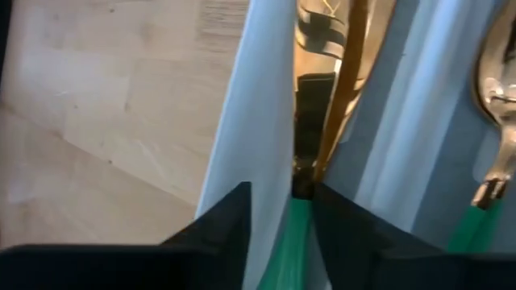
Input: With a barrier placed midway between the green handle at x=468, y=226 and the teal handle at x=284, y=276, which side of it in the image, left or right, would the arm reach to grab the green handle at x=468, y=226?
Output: Right
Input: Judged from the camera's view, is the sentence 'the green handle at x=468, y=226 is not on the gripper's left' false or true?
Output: True
